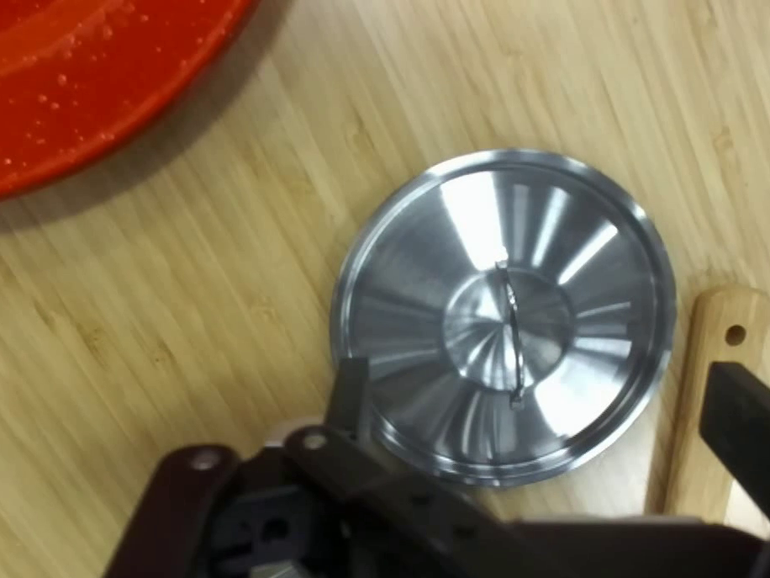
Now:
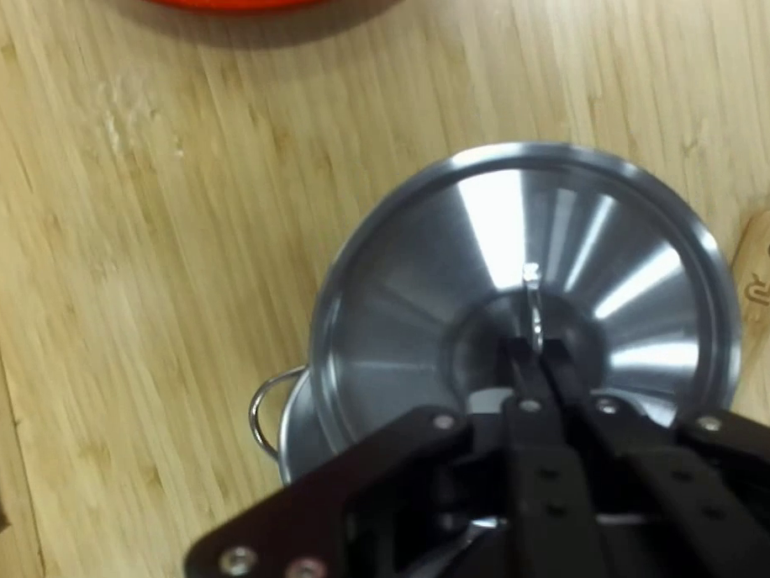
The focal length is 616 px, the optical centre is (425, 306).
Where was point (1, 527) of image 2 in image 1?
out of view
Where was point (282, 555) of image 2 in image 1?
on the gripper
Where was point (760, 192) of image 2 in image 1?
[699, 268]
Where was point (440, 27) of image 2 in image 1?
[267, 153]
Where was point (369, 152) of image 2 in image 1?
[217, 326]
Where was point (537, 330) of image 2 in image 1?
moved
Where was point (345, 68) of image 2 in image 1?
[154, 229]
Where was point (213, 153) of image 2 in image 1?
[2, 375]
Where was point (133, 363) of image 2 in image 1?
out of view
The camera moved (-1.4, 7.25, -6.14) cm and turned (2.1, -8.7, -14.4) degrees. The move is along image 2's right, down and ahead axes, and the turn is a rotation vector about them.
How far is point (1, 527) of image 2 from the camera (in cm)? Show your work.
In image 1: out of view, so can't triangulate
Estimated depth ~ 33.6 cm
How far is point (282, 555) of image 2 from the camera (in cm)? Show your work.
In image 1: it moves with the camera, so can't triangulate
Estimated depth ~ 8.6 cm
